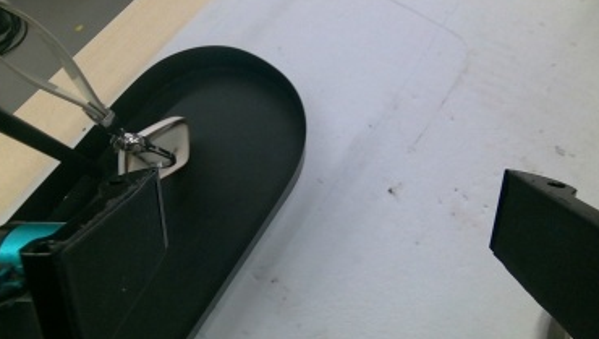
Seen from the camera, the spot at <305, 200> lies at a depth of 0.28 m.
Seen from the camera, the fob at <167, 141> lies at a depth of 0.26 m.
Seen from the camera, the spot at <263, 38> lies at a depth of 0.33 m.
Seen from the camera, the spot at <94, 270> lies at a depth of 0.06 m.
